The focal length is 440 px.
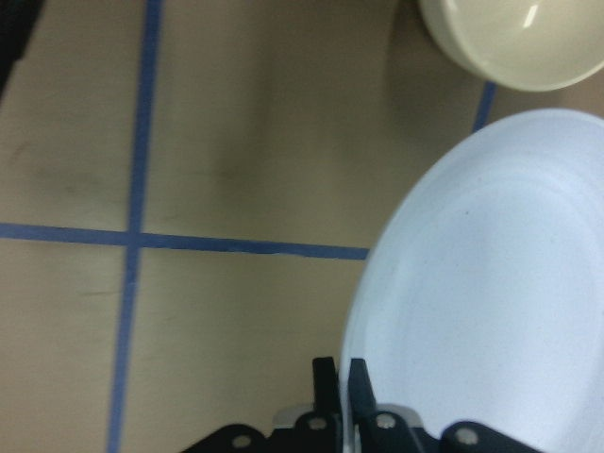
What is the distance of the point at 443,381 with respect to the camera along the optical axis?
20.9 centimetres

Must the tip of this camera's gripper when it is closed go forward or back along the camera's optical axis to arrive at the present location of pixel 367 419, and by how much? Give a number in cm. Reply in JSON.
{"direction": "back", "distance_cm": 4.5}

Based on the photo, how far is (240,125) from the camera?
291 millimetres

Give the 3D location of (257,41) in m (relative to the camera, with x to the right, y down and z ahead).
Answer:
(-0.030, -0.119, 0.278)

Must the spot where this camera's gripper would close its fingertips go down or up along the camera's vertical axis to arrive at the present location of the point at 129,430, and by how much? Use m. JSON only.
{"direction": "down", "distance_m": 0.100}

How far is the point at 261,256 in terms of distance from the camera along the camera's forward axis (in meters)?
0.323

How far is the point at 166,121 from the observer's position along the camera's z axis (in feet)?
0.916

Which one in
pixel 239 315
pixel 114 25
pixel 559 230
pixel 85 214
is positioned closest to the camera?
pixel 559 230

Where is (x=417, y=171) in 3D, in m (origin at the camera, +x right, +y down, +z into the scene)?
(0.086, -0.043, 0.333)

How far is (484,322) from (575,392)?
0.225 feet

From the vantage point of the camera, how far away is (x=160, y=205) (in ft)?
0.965

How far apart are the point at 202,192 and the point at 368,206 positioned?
0.123 m

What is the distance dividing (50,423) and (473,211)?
1.075 ft

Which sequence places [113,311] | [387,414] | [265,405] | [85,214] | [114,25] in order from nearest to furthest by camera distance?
[387,414]
[114,25]
[85,214]
[113,311]
[265,405]

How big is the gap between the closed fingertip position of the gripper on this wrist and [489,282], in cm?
9.6

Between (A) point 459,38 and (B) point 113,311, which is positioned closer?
(A) point 459,38

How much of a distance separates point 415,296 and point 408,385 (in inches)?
1.66

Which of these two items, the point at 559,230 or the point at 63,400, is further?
the point at 63,400

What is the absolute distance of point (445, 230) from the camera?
7.90 inches

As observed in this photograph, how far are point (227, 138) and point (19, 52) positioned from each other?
126 mm

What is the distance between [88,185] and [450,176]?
0.723 ft

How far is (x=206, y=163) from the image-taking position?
0.293 m

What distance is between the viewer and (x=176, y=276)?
312 mm

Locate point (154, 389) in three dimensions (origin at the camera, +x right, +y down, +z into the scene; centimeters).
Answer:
(-11.5, 12.3, 33.4)

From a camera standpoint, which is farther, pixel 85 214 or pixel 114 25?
pixel 85 214

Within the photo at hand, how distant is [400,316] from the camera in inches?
7.86

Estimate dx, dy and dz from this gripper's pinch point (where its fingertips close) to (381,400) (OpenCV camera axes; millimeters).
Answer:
(21, 18, 30)
